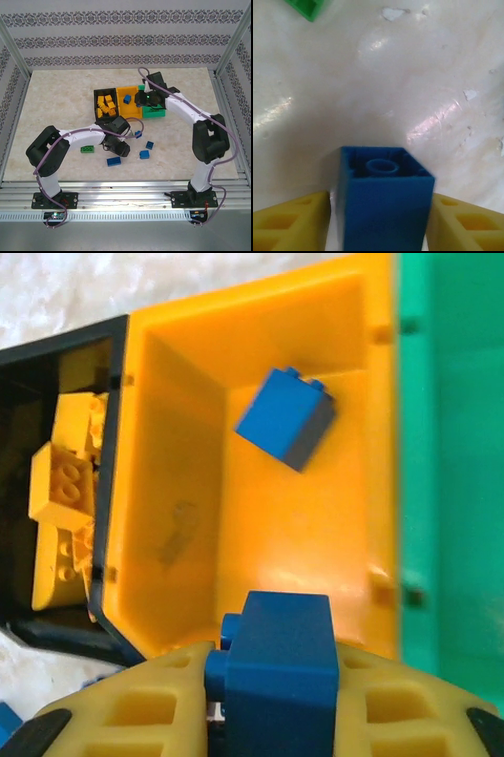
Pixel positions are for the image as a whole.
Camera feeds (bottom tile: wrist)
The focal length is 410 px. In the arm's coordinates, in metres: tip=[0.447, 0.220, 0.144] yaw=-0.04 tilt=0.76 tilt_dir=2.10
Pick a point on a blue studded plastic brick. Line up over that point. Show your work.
Blue studded plastic brick: at (283, 658)
Going straight down, the gripper lands at: (371, 618)
Offset right in the picture: about 0.015 m (as if seen from straight overhead; perspective puts the point's pixel left of the landing spot)
Offset up in the picture: about 0.007 m (as if seen from straight overhead; perspective puts the point's pixel below the landing spot)
Picture right, in the arm's axes = (cos(yaw), sin(yaw)) = (cos(-0.04), sin(-0.04)) = (0.999, -0.040)
Picture up, in the arm's axes = (-sin(yaw), cos(yaw)) = (0.040, 0.999)
Move = offset right * picture right + offset up * picture up = 0.015 * (0.999, -0.040) + 0.007 * (0.040, 0.999) = (0.015, 0.006) m
New position = tip + move = (0.447, 0.220) + (0.015, 0.006) = (0.462, 0.226) m
Distance to move = sqrt(0.015^2 + 0.006^2) = 0.016 m
Lined up before the move (within 0.02 m)? 0.016 < 0.02, so yes
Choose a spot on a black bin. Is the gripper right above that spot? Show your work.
Black bin: at (9, 431)
Going straight down, the gripper lands at: (371, 618)
Offset right in the picture: about -0.202 m
Offset up in the picture: about 0.110 m
Picture right, in the arm's axes = (cos(yaw), sin(yaw)) = (cos(-0.04), sin(-0.04)) = (0.999, -0.040)
Picture up, in the arm's axes = (-sin(yaw), cos(yaw)) = (0.040, 0.999)
Move = offset right * picture right + offset up * picture up = -0.202 * (0.999, -0.040) + 0.110 * (0.040, 0.999) = (-0.197, 0.118) m
New position = tip + move = (0.447, 0.220) + (-0.197, 0.118) = (0.250, 0.338) m
Distance to move = sqrt((-0.197)^2 + 0.118^2) = 0.230 m
Lined up (within 0.02 m)? 0.230 >= 0.02, so no
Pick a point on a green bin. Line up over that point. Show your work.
Green bin: at (466, 463)
Going straight down, the gripper lands at: (371, 618)
Offset right in the picture: about 0.048 m
Offset up in the picture: about 0.072 m
Picture right, in the arm's axes = (cos(yaw), sin(yaw)) = (cos(-0.04), sin(-0.04)) = (0.999, -0.040)
Picture up, in the arm's axes = (-sin(yaw), cos(yaw)) = (0.040, 0.999)
Move = offset right * picture right + offset up * picture up = 0.048 * (0.999, -0.040) + 0.072 * (0.040, 0.999) = (0.051, 0.070) m
New position = tip + move = (0.447, 0.220) + (0.051, 0.070) = (0.498, 0.290) m
Distance to move = sqrt(0.051^2 + 0.070^2) = 0.087 m
Lined up before the move (within 0.02 m)? 0.087 >= 0.02, so no
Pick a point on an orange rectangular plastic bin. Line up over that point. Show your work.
Orange rectangular plastic bin: at (235, 526)
Going straight down, the gripper lands at: (371, 618)
Offset right in the picture: about -0.075 m
Offset up in the picture: about 0.050 m
Picture right, in the arm's axes = (cos(yaw), sin(yaw)) = (cos(-0.04), sin(-0.04)) = (0.999, -0.040)
Picture up, in the arm's axes = (-sin(yaw), cos(yaw)) = (0.040, 0.999)
Move = offset right * picture right + offset up * picture up = -0.075 * (0.999, -0.040) + 0.050 * (0.040, 0.999) = (-0.073, 0.053) m
New position = tip + move = (0.447, 0.220) + (-0.073, 0.053) = (0.374, 0.273) m
Distance to move = sqrt((-0.073)^2 + 0.053^2) = 0.090 m
Lined up before the move (within 0.02 m)? 0.090 >= 0.02, so no
